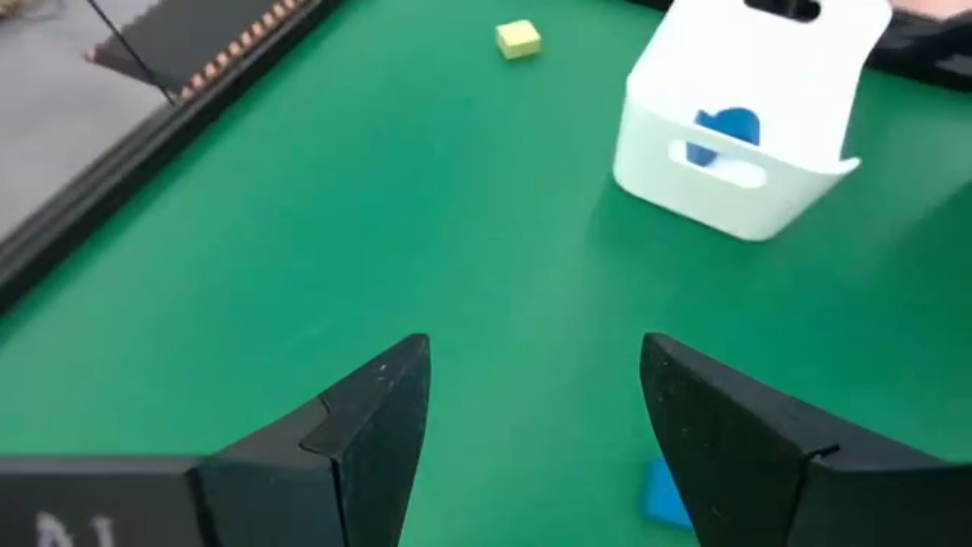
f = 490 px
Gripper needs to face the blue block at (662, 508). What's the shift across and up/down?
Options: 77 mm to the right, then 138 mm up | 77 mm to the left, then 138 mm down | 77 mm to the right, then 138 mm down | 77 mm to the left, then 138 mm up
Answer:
77 mm to the right, then 138 mm down
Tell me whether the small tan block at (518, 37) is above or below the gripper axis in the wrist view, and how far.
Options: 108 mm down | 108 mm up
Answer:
108 mm up
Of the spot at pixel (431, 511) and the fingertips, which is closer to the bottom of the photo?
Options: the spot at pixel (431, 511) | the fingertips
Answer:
the spot at pixel (431, 511)
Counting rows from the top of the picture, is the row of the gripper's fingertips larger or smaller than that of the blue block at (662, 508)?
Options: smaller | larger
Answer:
smaller
